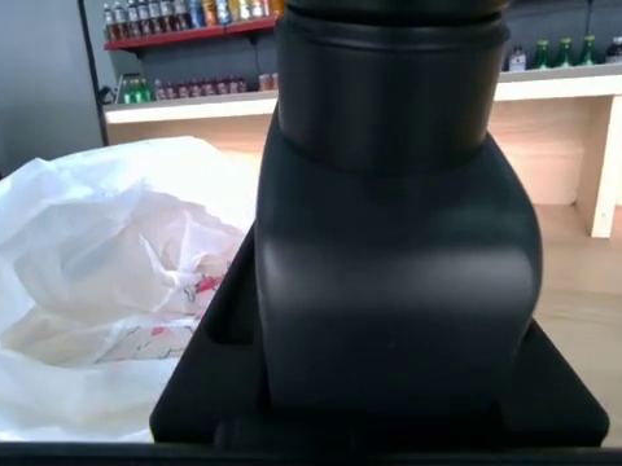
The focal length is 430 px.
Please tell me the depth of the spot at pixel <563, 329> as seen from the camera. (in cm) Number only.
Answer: 31.6
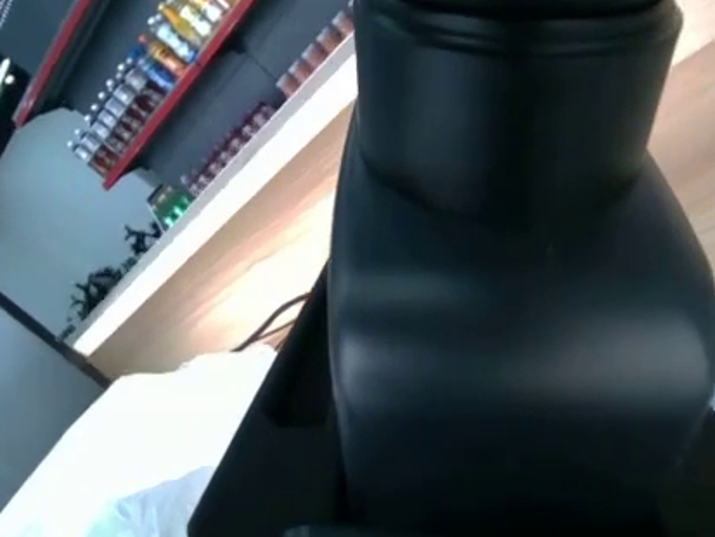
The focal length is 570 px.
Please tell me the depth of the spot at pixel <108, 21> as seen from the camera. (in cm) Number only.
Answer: 224.1
